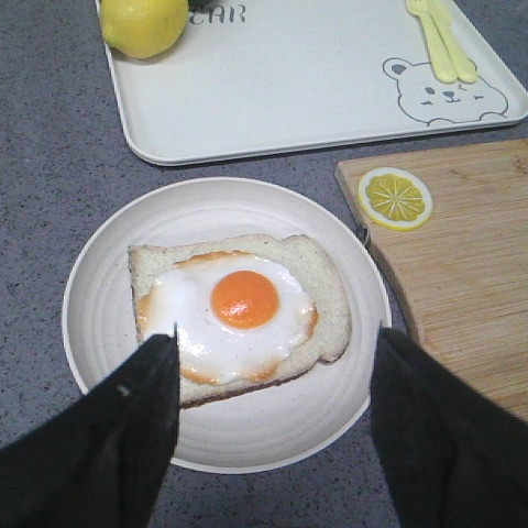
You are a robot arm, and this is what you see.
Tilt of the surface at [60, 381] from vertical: 90 degrees
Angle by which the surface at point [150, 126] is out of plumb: 89 degrees
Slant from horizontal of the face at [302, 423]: 28 degrees
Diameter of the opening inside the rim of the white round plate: 19 centimeters
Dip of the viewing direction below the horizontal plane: 57 degrees
